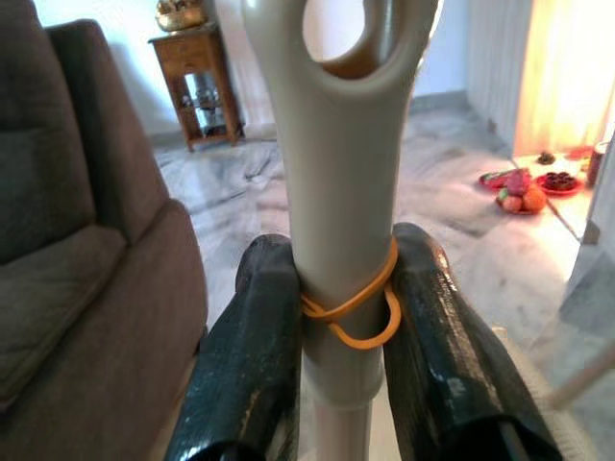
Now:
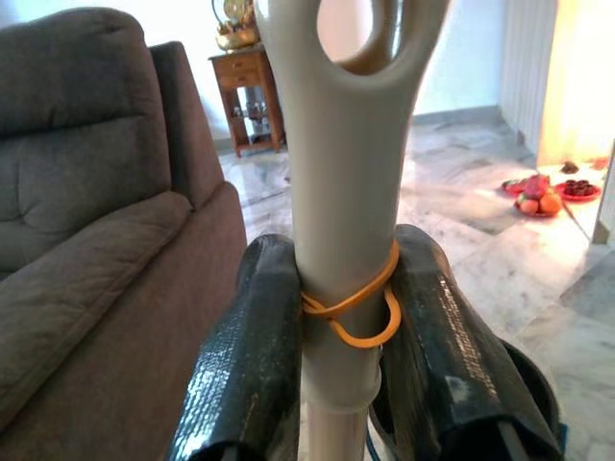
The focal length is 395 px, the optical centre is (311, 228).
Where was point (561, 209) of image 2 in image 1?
[545, 206]
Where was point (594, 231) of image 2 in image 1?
[585, 232]
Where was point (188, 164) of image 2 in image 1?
[117, 186]
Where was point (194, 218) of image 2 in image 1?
[130, 256]
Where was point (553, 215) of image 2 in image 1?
[537, 213]
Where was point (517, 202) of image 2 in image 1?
[498, 198]
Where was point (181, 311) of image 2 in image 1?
[116, 386]
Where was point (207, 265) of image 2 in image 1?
[150, 315]
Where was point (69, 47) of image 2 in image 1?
out of view
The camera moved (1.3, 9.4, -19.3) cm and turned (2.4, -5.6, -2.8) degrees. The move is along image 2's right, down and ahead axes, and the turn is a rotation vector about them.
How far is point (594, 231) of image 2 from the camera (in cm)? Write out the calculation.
Same point in image 1: (585, 232)
Lens distortion: small
Corrected for the turn = (585, 232) rotated by (-2.4, 5.6, 2.8) degrees = (646, 265)
Disparity in x = 646 - 594 = 52 px
Pixels from centre = 646 - 311 = 335 px
Depth = (focal length * move right - pixels from centre * move ahead) / disparity = (395 * 1.3 - 335 * (-19.3)) / 52 = (513.5 - (-6465.5)) / 52 = 6979 / 52 = 134.2 cm
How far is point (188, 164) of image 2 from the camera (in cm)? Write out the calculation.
Same point in image 1: (117, 186)
Lens distortion: small
Corrected for the turn = (117, 186) rotated by (-2.4, 5.6, 2.8) degrees = (165, 196)
Disparity in y = 196 - 164 = 32 px
Pixels from centre = 196 - 228 = -32 px
Depth = (focal length * move down - pixels from centre * move ahead) / disparity = (395 * 9.4 - (-32) * (-19.3)) / 32 = (3713 - 617.6) / 32 = 3095.4 / 32 = 96.7 cm
